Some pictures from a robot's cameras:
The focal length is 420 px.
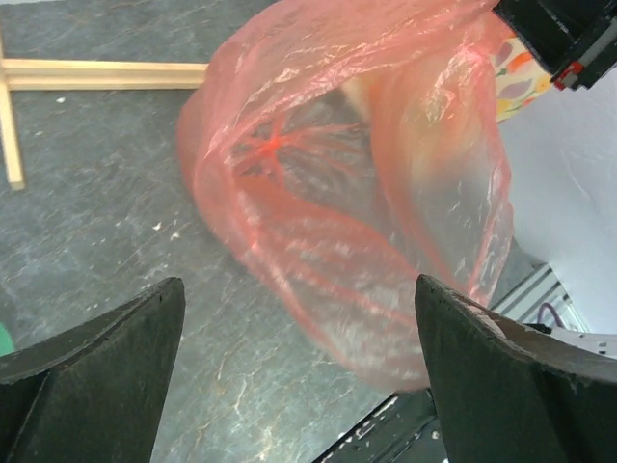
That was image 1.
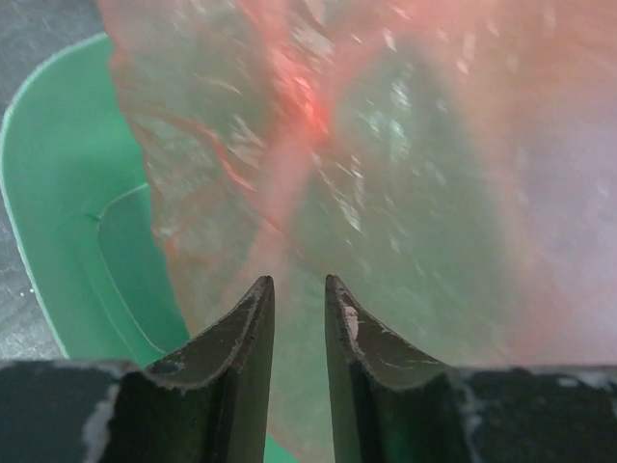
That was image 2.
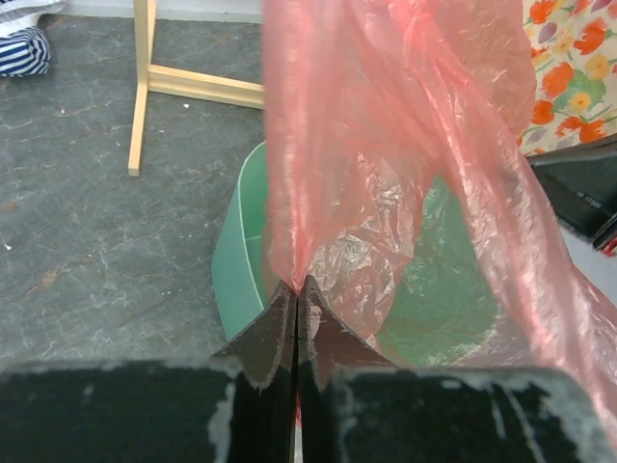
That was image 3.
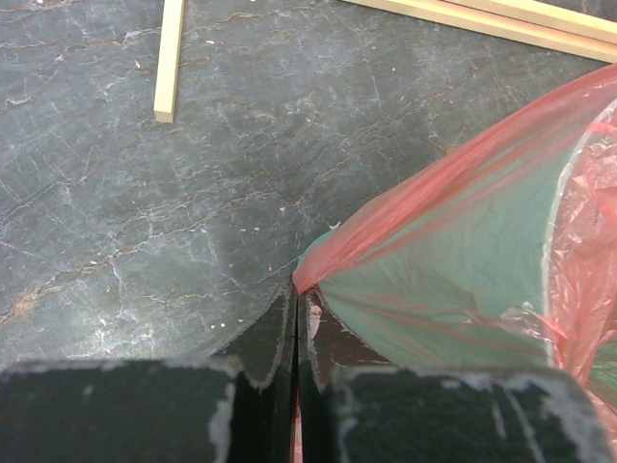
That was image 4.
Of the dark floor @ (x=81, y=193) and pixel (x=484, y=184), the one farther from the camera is the dark floor @ (x=81, y=193).
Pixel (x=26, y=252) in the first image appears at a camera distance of 452 millimeters.
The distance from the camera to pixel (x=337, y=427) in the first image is 540 millimeters.
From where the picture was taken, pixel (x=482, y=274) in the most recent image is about 85 millimeters away.
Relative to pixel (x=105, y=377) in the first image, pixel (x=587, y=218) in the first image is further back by 653 millimeters.
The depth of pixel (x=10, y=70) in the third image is 479 millimeters.
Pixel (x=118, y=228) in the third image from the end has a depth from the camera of 382 millimeters.
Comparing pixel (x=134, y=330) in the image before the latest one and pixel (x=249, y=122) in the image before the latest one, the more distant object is pixel (x=249, y=122) in the image before the latest one.
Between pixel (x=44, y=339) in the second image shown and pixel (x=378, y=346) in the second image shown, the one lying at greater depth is pixel (x=44, y=339) in the second image shown.
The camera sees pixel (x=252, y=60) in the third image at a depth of 655 millimeters.
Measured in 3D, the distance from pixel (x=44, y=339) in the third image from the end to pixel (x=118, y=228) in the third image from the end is 111 millimeters.
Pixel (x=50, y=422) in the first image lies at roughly 69 millimeters from the camera.
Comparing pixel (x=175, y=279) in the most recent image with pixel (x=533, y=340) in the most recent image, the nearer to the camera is pixel (x=533, y=340) in the most recent image.
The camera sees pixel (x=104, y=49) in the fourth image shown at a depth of 309 millimeters.
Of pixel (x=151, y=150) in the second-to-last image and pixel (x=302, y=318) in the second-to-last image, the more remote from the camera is pixel (x=151, y=150) in the second-to-last image.
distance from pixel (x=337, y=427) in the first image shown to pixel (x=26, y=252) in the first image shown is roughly 428 millimeters
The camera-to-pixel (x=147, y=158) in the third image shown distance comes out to 551 millimeters.
